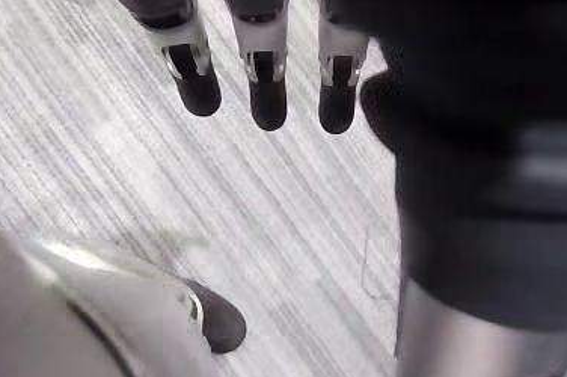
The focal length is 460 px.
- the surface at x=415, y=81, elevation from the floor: 51.7 centimetres
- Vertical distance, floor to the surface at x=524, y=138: 52.3 centimetres
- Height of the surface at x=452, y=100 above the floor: 52.0 centimetres
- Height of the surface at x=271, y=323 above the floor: 0.0 centimetres
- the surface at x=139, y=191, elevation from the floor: 0.0 centimetres
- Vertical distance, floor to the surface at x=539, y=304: 50.6 centimetres
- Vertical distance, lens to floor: 57.2 centimetres
